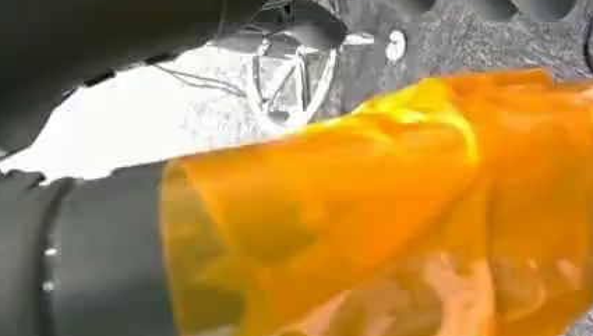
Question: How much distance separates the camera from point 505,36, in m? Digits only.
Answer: 0.748

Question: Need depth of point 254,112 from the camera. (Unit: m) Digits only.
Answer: 1.183

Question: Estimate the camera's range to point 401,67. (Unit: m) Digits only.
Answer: 0.932

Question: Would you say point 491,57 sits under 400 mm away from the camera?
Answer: Nope

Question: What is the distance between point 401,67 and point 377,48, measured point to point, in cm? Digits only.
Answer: 7.2

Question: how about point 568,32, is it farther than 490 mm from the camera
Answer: Yep

